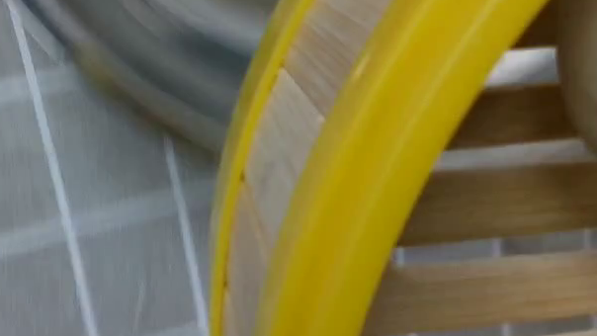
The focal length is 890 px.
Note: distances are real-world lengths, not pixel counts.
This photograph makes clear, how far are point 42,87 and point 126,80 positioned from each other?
2.6cm

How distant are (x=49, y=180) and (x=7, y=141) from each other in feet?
0.058

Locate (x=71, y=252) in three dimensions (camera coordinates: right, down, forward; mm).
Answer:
(-73, 27, 286)

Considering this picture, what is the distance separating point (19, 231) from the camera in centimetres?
28.0

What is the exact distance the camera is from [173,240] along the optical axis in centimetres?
29.4

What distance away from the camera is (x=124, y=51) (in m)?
0.277

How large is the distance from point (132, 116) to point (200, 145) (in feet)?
0.078

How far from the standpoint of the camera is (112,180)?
0.930 ft

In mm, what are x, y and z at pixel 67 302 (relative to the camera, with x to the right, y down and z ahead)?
(-76, 45, 292)

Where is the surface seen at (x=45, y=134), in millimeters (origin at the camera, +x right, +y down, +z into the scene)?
(-79, -10, 275)

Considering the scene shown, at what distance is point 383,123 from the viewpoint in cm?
7.7

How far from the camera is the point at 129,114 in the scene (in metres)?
0.283

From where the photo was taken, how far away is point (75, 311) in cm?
29.3

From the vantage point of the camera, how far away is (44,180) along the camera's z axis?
27.8cm

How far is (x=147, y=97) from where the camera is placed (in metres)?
0.281

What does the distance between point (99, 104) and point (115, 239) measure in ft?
0.146
